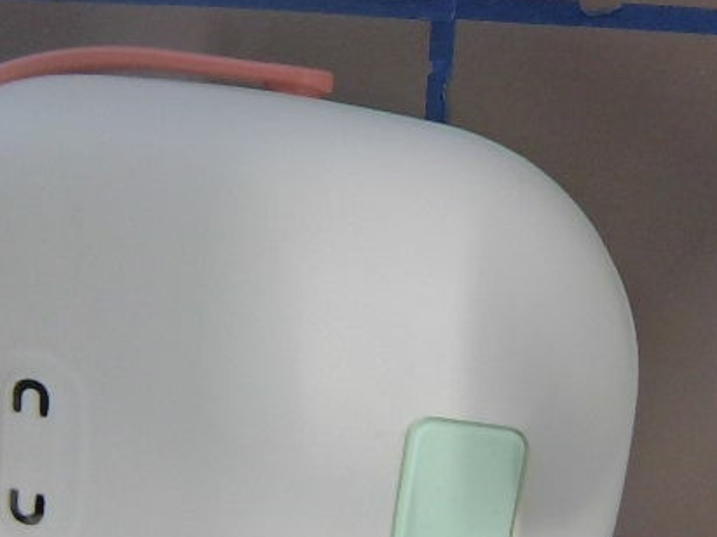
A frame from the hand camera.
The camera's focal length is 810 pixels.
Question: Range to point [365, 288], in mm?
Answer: Point [365, 288] sits about 165 millimetres away.

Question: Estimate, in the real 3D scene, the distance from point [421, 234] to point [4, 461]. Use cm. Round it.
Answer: Somewhere around 10 centimetres.

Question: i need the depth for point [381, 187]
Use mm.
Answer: Point [381, 187] sits about 166 millimetres away.

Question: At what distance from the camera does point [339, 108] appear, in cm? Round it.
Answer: 18 centimetres or so.

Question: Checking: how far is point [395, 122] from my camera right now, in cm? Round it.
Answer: Depth: 18 centimetres.

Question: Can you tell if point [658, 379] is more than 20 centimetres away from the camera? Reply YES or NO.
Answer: YES

